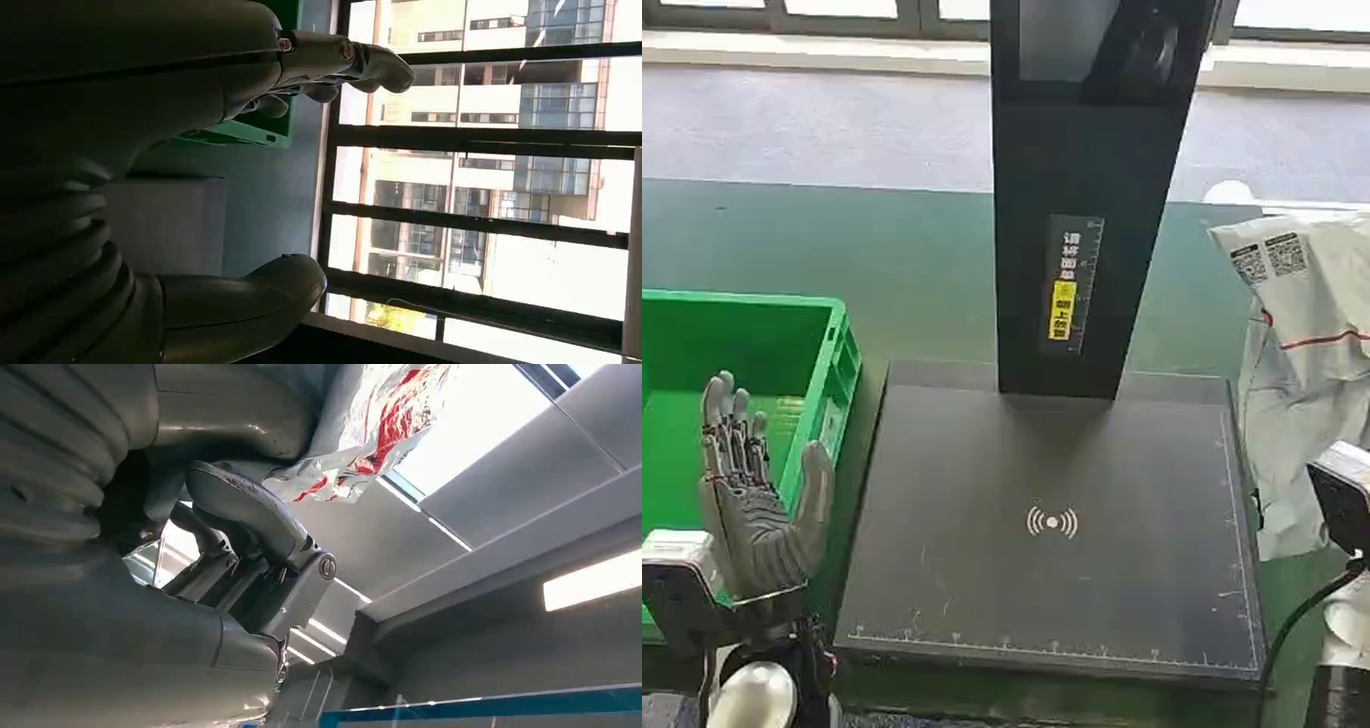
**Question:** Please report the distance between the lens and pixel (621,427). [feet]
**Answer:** 6.6 ft or so.

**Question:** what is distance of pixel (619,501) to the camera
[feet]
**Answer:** About 7.5 ft from the camera.

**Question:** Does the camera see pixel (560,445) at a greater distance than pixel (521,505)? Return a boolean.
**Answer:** False

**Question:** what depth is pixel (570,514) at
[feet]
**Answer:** Close to 8.1 ft.

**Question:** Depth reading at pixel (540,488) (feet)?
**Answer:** Depth: 8.2 ft.

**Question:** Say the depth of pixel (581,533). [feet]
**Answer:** About 8.3 ft from the camera.

